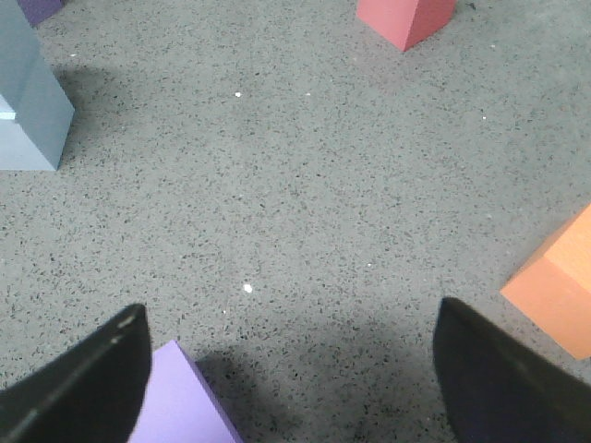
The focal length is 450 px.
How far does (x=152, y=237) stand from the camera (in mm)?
316

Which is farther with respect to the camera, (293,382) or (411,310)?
(411,310)

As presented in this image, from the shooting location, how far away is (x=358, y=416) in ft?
0.869

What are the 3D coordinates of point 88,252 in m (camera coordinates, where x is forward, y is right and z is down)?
(0.310, -0.138, 0.028)

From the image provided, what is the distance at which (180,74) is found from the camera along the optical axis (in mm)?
389

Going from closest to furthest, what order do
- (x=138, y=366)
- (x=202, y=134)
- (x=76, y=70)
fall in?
(x=138, y=366), (x=202, y=134), (x=76, y=70)

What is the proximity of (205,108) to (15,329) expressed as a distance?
0.677 feet

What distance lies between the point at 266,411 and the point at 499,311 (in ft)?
0.525

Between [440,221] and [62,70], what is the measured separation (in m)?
0.331

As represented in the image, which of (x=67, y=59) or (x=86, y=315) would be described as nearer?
(x=86, y=315)

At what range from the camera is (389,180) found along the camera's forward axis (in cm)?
34.2

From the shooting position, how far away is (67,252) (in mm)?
309

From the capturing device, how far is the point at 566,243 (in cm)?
25.2

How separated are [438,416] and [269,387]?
0.100 m

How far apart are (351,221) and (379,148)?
7.0cm

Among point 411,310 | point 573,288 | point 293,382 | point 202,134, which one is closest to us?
point 573,288

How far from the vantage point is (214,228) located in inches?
12.60

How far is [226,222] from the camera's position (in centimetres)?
32.2

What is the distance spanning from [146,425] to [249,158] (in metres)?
0.201

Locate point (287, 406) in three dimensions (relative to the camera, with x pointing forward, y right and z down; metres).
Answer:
(0.267, -0.003, 0.114)

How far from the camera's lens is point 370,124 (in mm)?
368

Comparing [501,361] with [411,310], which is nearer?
[501,361]

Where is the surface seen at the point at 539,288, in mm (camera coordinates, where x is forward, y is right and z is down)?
(267, 144, 45)
